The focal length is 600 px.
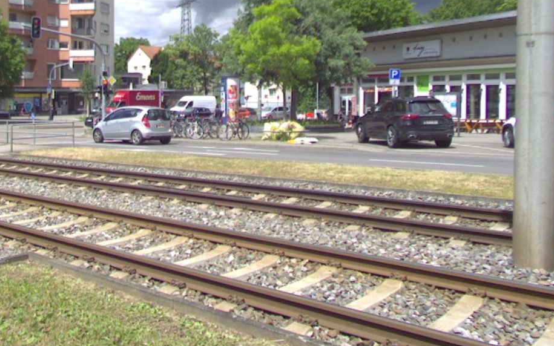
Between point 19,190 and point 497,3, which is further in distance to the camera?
point 497,3

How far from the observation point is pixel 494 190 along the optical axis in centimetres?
1041

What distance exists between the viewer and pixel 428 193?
404 inches

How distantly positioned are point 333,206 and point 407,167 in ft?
18.1

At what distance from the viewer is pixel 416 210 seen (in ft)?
31.4

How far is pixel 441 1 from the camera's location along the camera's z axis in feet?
245

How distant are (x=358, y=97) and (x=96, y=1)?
1806 inches

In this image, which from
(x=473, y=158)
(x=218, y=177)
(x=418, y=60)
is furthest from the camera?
(x=418, y=60)

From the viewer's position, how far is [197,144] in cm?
2513

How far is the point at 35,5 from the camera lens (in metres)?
65.4

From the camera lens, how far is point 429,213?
947 centimetres

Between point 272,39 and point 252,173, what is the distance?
47.5 feet

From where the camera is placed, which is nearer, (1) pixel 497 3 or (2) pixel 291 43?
(2) pixel 291 43

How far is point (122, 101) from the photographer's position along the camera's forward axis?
59.5 m

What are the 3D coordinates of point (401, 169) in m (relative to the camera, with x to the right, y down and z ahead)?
(2.77, -0.12, 14.67)

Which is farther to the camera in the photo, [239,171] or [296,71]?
[296,71]

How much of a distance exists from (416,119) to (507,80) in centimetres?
1443

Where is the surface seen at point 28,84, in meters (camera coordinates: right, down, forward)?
(-28.41, -9.57, 65.30)

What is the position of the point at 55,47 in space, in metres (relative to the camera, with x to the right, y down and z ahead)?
(-26.70, -14.59, 69.08)

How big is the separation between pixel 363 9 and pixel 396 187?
48646 millimetres

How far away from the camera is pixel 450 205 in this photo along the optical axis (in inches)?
366

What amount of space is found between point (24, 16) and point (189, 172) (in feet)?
203

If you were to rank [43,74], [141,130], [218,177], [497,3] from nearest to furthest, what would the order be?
[218,177]
[141,130]
[43,74]
[497,3]
